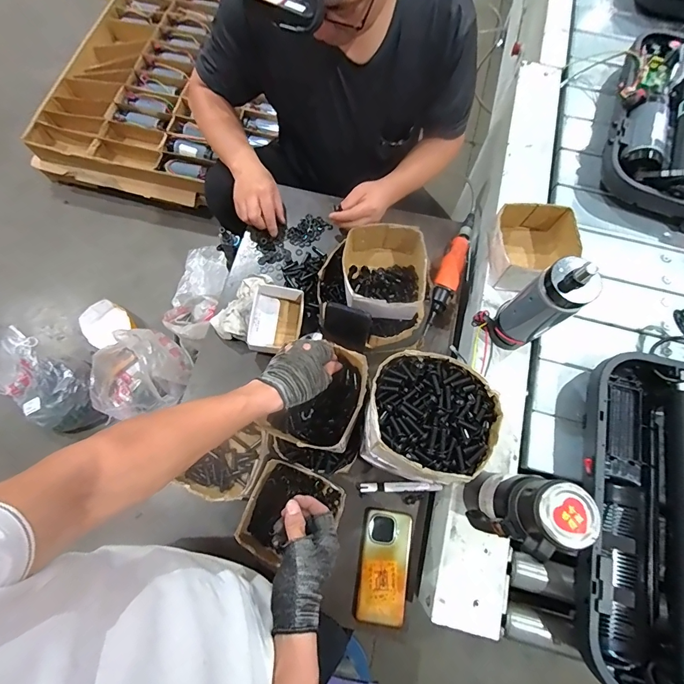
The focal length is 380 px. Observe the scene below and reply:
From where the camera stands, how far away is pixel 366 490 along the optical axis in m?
0.656

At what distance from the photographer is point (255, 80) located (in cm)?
83.4

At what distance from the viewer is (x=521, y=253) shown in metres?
0.736

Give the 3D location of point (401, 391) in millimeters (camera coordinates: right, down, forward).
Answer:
(75, 62, 476)

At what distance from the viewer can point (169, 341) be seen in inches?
50.92

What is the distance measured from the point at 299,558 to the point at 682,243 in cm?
90.7

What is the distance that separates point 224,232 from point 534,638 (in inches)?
35.14

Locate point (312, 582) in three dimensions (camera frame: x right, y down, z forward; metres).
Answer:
(-0.034, 0.275, 0.431)

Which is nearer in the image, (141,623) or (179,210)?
(141,623)

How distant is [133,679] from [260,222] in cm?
72.4

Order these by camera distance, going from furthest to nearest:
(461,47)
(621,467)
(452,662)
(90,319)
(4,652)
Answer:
(90,319), (452,662), (461,47), (621,467), (4,652)

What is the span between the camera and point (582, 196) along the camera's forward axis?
0.784 meters

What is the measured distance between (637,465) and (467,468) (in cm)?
35.6

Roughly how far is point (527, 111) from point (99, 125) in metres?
1.518

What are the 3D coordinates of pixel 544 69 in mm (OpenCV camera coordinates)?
(490, -659, 903)

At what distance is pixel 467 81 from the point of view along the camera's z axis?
2.501 ft

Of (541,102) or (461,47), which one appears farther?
(541,102)

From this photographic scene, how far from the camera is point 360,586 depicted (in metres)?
0.611

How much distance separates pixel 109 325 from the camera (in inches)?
56.37

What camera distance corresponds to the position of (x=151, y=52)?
1602 millimetres

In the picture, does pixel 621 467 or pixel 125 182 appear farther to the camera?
pixel 125 182

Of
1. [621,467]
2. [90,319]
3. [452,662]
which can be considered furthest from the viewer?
[90,319]

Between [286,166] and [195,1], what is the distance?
1329 millimetres
